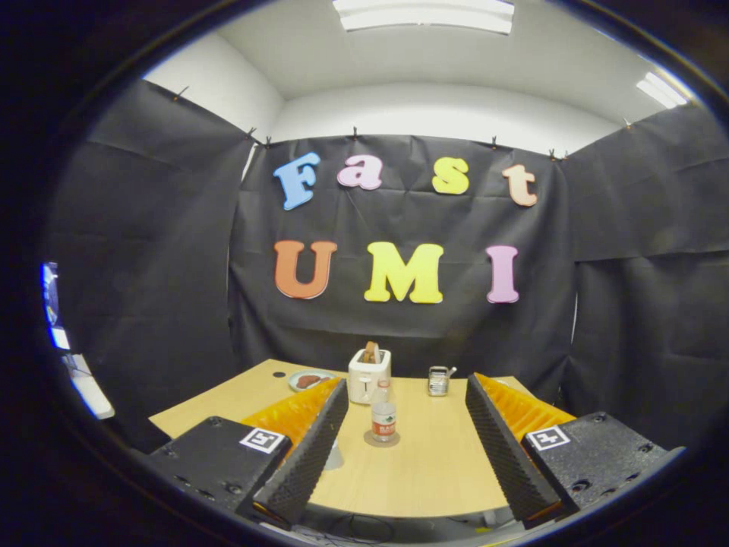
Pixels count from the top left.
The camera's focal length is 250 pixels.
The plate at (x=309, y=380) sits 33 in from the camera.
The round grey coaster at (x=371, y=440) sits 20 in from the camera.
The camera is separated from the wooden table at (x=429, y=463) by 16 in.
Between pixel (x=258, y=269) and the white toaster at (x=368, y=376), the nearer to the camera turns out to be the white toaster at (x=368, y=376).
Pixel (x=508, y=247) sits 41 in from the camera.
